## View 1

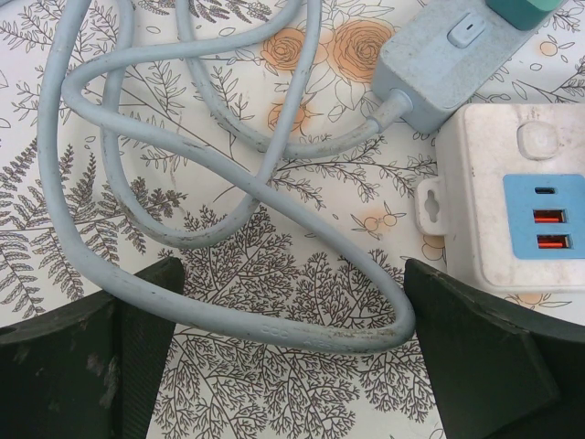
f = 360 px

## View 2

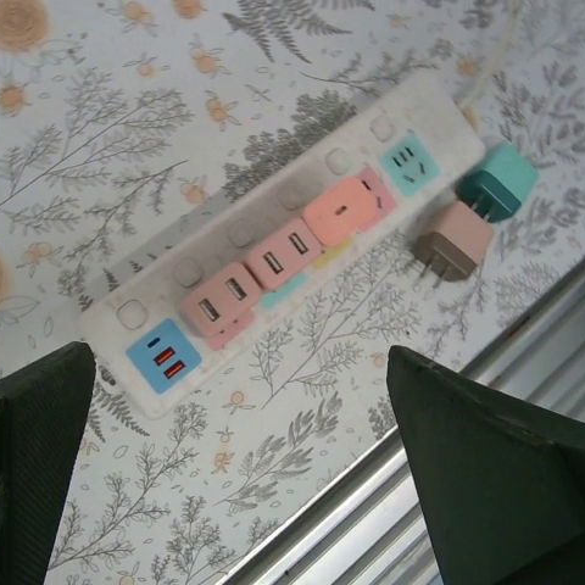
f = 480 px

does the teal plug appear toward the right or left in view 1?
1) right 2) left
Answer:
1) right
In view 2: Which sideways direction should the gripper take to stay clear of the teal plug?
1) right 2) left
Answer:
2) left
